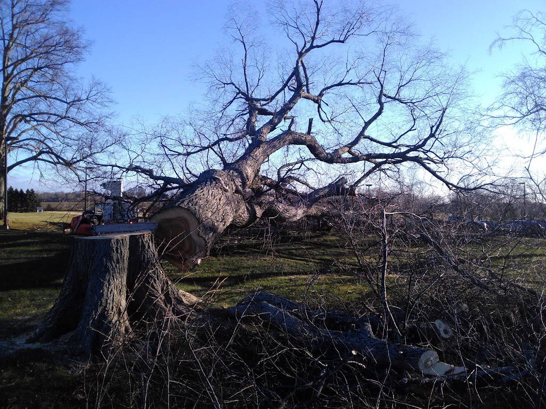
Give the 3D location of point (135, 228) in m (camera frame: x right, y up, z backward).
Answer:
(-1.64, -0.29, -4.57)

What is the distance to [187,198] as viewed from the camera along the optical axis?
18.2 feet

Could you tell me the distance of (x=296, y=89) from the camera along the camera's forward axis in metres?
10.9

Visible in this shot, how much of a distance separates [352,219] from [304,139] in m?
3.96

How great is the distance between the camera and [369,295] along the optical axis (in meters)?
5.84

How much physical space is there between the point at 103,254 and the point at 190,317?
1131mm

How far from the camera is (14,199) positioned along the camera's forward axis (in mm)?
26328

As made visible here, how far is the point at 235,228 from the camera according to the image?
7.72 meters

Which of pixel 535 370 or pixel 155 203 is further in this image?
pixel 155 203

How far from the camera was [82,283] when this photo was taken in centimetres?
423

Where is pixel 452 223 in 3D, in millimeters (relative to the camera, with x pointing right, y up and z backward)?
(2562, -269, -5473)

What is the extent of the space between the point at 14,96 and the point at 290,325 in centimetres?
2000

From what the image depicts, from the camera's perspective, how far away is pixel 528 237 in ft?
22.8

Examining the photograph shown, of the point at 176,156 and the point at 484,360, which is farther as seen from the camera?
the point at 176,156

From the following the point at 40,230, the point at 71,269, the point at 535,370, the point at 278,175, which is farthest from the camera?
the point at 40,230

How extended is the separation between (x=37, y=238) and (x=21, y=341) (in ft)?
22.7

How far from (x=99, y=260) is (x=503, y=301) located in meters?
4.30

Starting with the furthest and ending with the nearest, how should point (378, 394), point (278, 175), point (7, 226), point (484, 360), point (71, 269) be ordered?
point (7, 226) → point (278, 175) → point (71, 269) → point (484, 360) → point (378, 394)

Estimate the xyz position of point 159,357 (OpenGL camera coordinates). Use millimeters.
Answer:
(-1014, -1367, -3439)

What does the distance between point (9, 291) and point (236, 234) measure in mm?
4354

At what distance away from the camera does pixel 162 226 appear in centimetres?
530

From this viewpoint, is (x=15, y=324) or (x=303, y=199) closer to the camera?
(x=15, y=324)

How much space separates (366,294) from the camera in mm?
5891
